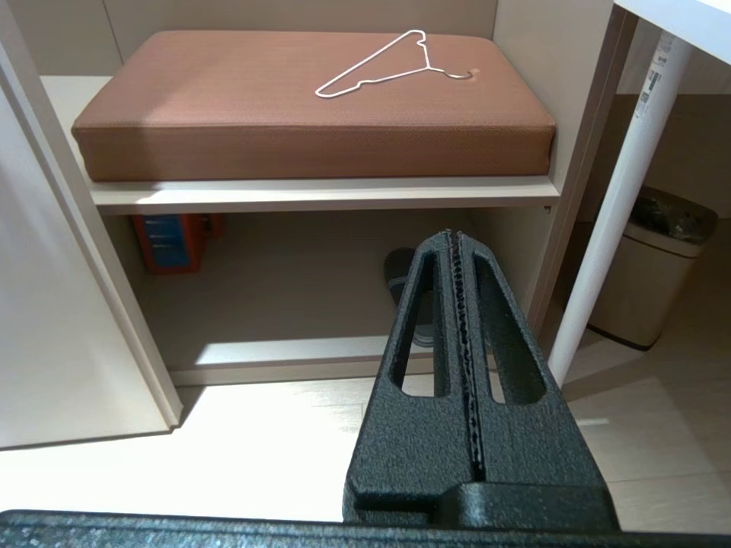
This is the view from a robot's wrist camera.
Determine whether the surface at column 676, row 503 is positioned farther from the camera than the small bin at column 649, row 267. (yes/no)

No.

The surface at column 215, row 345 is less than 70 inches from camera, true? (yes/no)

Yes.

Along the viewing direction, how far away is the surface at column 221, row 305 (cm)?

105.9 centimeters.

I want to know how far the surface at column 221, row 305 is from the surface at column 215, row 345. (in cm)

10.6 centimeters.

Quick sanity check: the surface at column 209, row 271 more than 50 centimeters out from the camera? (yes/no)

Yes.

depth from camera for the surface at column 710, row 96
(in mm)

1156 millimeters.

